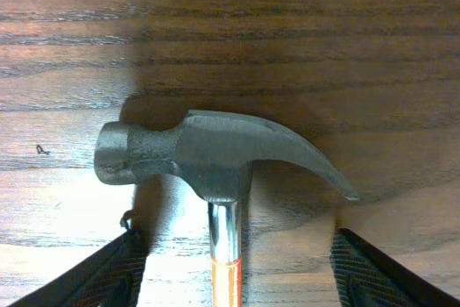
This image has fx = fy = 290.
### Please give the three-axis offset from the jaws to the hammer at [205, 152].
[A] left 7 millimeters, down 42 millimeters, back 10 millimeters [B] left 7 millimeters, up 42 millimeters, back 10 millimeters
B

